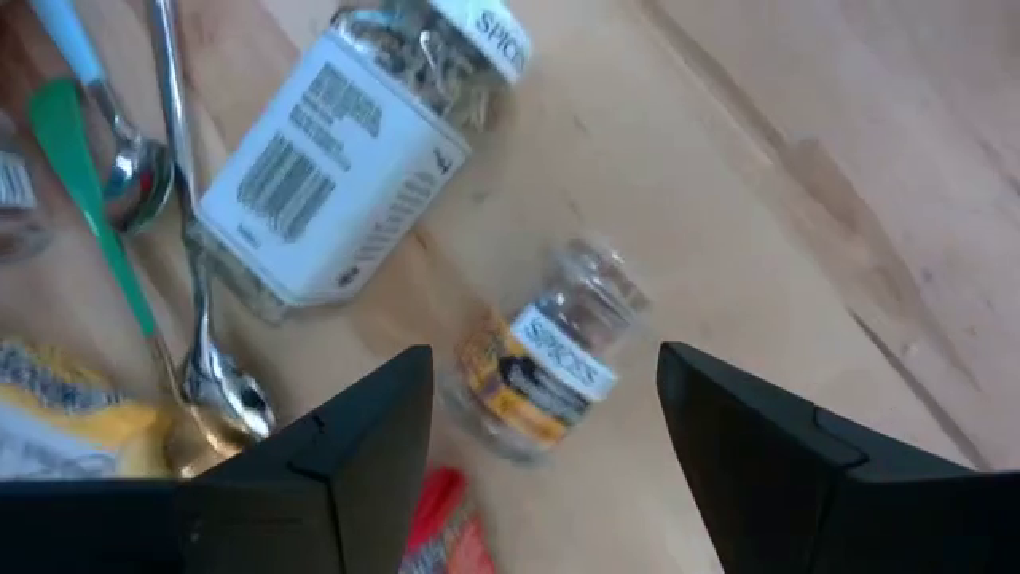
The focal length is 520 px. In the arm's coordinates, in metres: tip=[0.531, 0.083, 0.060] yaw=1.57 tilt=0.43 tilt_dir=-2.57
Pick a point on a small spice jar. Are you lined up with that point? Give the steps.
Small spice jar: pixel (542, 359)
Where the gripper would land: (570, 358)
Gap right in the picture ≈ -0.007 m
Gap up in the picture ≈ 0.000 m
Picture right, in the arm's axes = (cos(yaw), sin(yaw)) = (cos(1.57), sin(1.57)) = (0.001, 1.000)
Picture up, in the arm's axes = (-sin(yaw), cos(yaw)) = (-1.000, 0.001)
Move = gap right × picture right + gap up × picture up = -0.007 × (0.001, 1.000) + 0.000 × (-1.000, 0.001) = (0.000, -0.007) m
Target = tip + move = (0.531, 0.083) + (0.000, -0.007) = (0.531, 0.076) m
Length of the move = √(0.000² + (-0.007)²) = 0.007 m
Lined up (within 0.02 m)? 0.007 < 0.02, so yes
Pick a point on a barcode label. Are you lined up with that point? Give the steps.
Barcode label: pixel (368, 145)
Where the gripper would land: (570, 358)
Gap right in the picture ≈ -0.052 m
Gap up in the picture ≈ 0.054 m
Picture right, in the arm's axes = (cos(yaw), sin(yaw)) = (cos(1.57), sin(1.57)) = (0.001, 1.000)
Picture up, in the arm's axes = (-sin(yaw), cos(yaw)) = (-1.000, 0.001)
Move = gap right × picture right + gap up × picture up = -0.052 × (0.001, 1.000) + 0.054 × (-1.000, 0.001) = (-0.054, -0.052) m
Target = tip + move = (0.531, 0.083) + (-0.054, -0.052) = (0.477, 0.031) m
Length of the move = √((-0.054)² + (-0.052)²) = 0.075 m
Lined up (within 0.02 m)? 0.075 ≥ 0.02, so no
